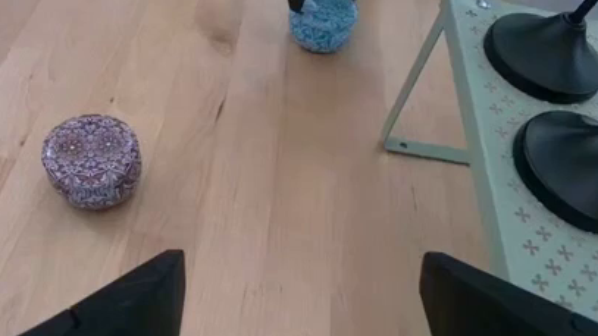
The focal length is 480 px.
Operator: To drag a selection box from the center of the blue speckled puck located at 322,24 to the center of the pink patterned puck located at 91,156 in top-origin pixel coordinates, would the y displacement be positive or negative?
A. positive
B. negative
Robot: A
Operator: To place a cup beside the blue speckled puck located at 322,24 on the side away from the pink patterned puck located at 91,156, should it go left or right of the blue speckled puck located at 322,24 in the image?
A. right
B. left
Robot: A
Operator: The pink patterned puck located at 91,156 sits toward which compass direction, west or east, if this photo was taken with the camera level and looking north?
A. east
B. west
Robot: B
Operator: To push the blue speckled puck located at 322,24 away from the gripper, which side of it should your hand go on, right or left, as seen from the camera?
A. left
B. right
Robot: A
